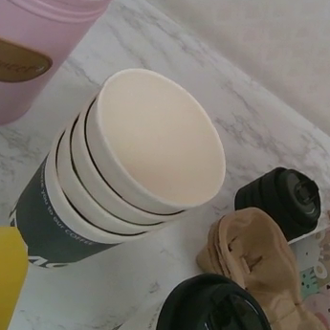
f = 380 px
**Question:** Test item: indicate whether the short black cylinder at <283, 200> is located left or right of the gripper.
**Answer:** Right

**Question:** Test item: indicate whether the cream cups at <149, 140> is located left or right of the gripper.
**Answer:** Left

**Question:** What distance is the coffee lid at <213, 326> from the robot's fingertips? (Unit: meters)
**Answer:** 0.138 m

